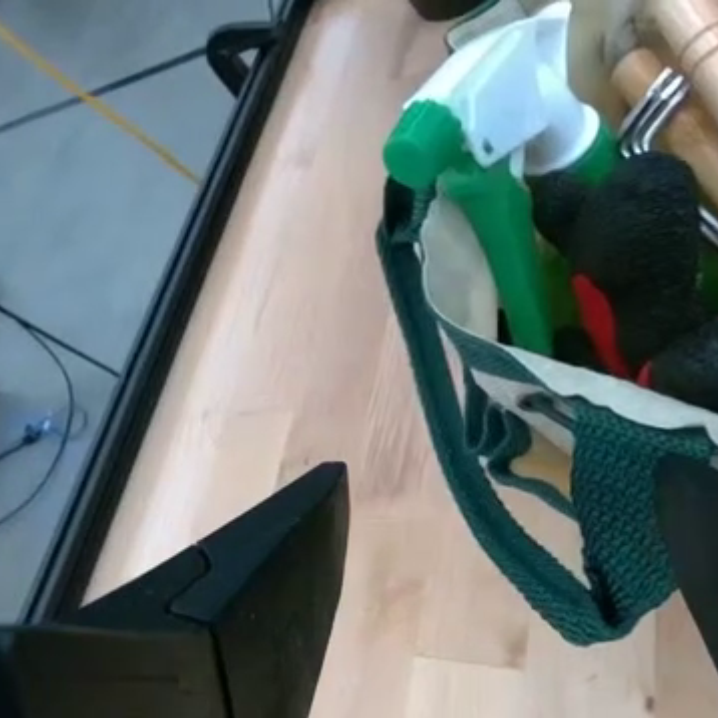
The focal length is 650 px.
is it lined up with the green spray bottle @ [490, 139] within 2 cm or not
no

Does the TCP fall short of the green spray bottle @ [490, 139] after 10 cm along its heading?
no

